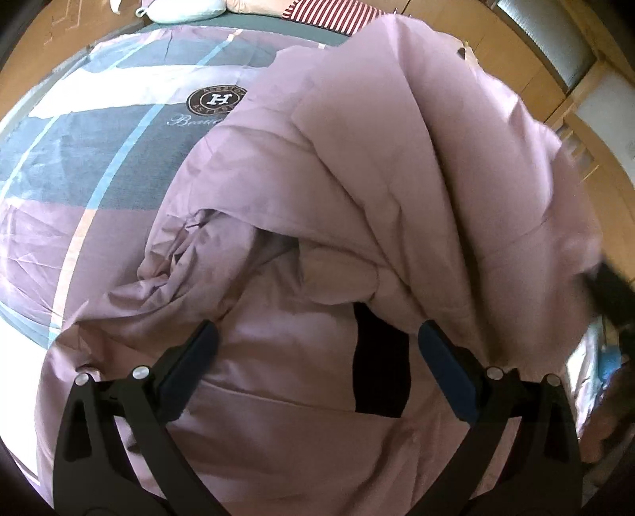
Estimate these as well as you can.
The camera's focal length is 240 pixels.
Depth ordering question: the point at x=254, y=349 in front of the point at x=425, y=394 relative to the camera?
yes
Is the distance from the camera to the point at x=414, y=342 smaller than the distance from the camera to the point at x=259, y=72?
yes
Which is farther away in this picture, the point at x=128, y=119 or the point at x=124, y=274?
point at x=128, y=119
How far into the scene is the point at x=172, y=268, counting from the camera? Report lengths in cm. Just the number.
10.5
